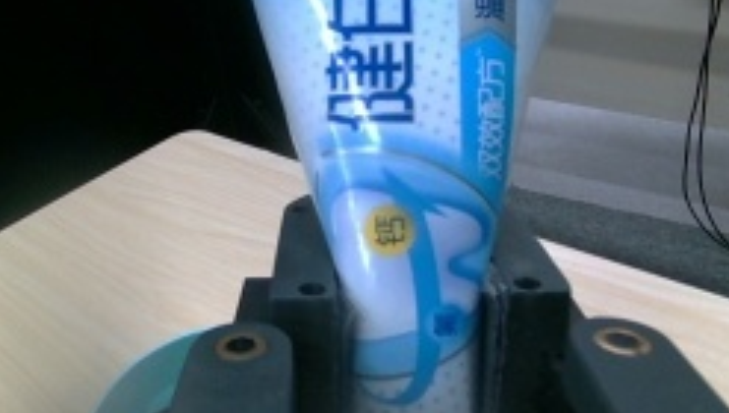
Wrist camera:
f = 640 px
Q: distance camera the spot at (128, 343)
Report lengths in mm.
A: 388 millimeters.
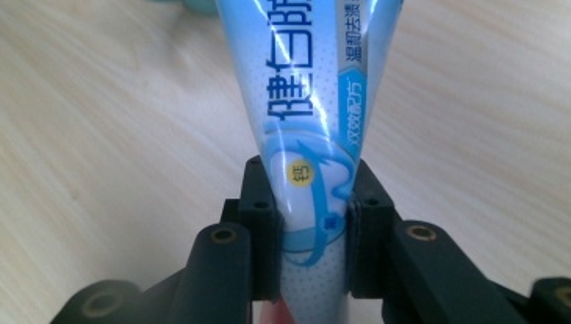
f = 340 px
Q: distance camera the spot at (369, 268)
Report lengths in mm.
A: 81 millimeters.
